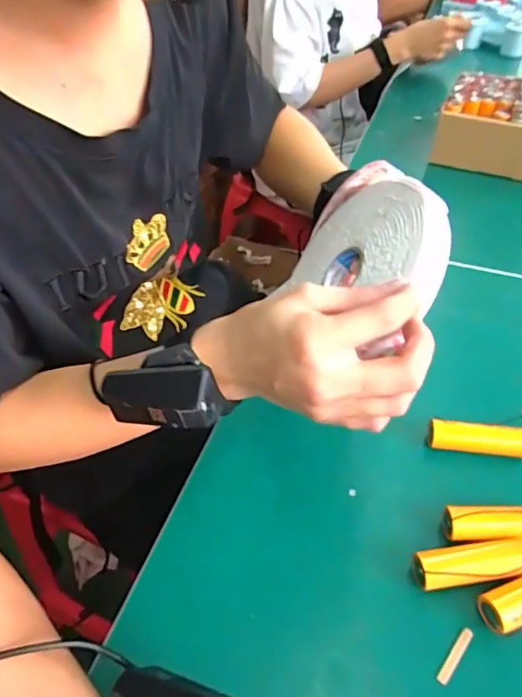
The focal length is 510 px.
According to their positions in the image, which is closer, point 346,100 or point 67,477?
point 67,477

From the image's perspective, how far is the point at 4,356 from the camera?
0.350m

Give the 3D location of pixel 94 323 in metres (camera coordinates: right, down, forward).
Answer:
(-0.142, -0.021, 0.432)

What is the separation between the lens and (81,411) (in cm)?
34.5

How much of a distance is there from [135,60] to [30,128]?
9.3 centimetres

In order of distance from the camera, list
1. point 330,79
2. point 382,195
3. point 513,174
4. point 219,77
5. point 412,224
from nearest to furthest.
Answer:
point 412,224
point 382,195
point 219,77
point 513,174
point 330,79

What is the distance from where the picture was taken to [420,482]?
38.0 centimetres

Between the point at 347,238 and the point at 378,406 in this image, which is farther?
the point at 347,238

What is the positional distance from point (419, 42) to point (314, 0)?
0.702ft

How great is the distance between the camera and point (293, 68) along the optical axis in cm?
98.4

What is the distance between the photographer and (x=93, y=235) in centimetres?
36.7

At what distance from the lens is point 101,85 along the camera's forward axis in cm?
32.4

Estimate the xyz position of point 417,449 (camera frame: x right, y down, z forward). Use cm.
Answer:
(12.1, 7.8, 39.7)

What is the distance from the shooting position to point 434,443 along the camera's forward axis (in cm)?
39.4

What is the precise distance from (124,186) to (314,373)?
0.725 ft

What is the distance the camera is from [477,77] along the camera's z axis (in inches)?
31.03

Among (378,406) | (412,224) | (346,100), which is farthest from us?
(346,100)

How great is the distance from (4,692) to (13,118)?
1.003 ft

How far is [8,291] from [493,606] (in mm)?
358

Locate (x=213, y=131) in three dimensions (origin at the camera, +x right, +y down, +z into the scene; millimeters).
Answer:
(-47, -217, 504)

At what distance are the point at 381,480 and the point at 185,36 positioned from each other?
37.4 cm

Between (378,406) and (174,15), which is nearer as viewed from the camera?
(378,406)

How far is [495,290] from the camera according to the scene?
540mm
